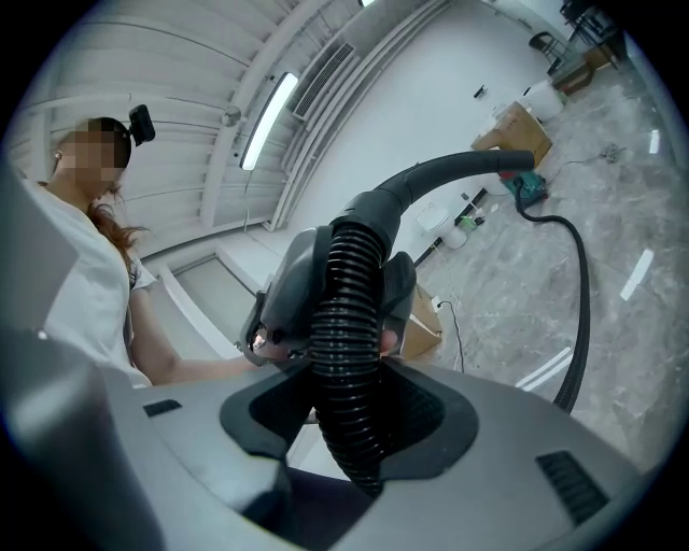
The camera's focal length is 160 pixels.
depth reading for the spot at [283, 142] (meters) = 1.97
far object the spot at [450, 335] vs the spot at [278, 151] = spot at [278, 151]
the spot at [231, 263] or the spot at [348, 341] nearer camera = spot at [348, 341]
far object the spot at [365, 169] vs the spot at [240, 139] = spot at [365, 169]
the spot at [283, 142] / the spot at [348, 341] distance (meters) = 2.96
